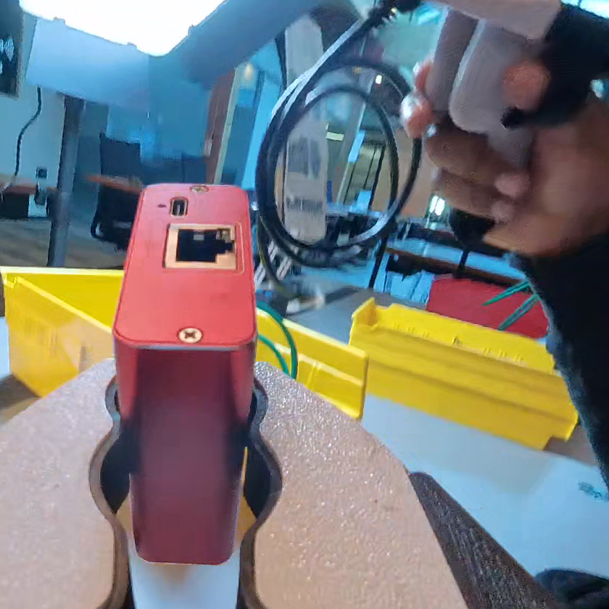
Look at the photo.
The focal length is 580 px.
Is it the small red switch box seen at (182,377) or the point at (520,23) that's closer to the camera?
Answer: The small red switch box seen at (182,377).
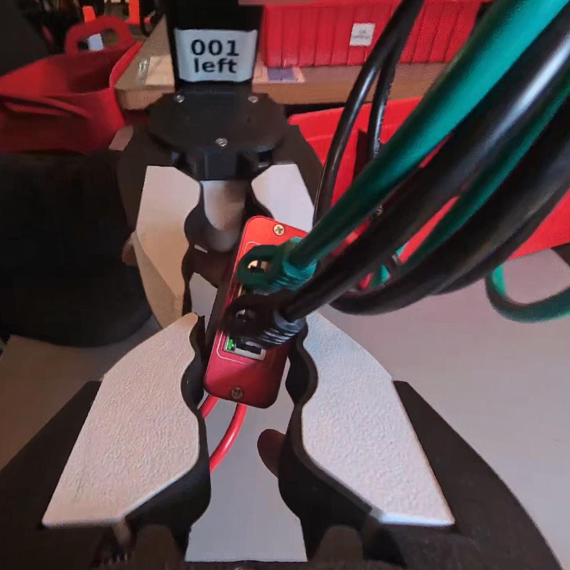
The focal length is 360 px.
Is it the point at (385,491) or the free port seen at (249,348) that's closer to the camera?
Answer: The point at (385,491).
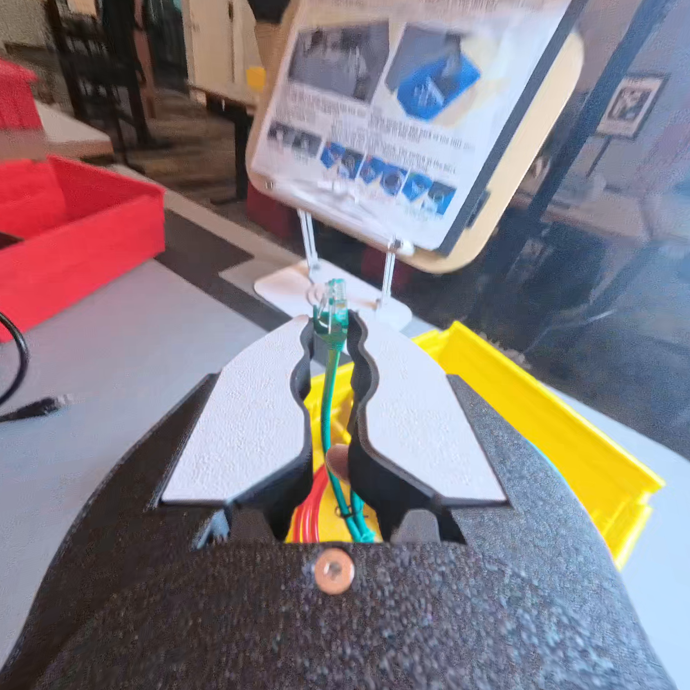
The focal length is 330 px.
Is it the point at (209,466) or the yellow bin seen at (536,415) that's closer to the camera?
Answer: The point at (209,466).
